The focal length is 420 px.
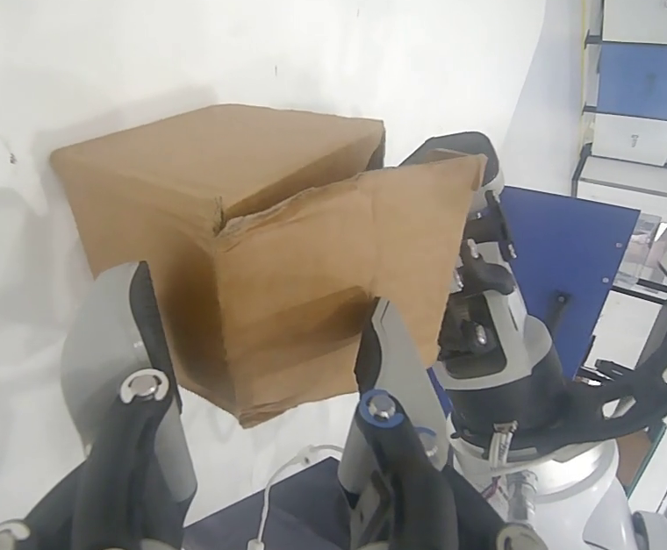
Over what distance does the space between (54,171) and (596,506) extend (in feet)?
0.940

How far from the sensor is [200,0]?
0.557ft

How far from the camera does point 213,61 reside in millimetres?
183

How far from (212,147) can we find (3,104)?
0.216 feet

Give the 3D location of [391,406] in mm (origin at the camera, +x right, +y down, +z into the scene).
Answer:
(13, 29, 92)

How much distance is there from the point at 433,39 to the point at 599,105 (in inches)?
228.73

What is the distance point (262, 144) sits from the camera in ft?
0.453

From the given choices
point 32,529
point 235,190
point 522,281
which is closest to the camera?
point 32,529

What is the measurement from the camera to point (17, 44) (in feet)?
0.383

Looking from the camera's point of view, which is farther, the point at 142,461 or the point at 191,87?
the point at 191,87

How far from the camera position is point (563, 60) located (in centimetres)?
390.4

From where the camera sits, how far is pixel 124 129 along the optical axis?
0.153 m

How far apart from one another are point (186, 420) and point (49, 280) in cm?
12.2

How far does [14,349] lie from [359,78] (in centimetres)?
24.9

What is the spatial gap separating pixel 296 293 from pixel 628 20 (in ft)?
16.684

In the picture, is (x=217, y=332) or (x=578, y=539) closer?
(x=217, y=332)

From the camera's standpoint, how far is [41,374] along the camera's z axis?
0.476 ft

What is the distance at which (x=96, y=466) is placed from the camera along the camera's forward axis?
0.225ft

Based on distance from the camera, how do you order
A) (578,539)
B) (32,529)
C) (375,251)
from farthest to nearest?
(578,539)
(375,251)
(32,529)

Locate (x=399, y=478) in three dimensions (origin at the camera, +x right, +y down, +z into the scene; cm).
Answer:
(1.2, 3.8, 7.7)

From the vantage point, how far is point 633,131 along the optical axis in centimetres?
518.8

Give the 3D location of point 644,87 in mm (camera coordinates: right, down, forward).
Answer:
(3092, -1865, 4614)

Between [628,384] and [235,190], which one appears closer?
[235,190]
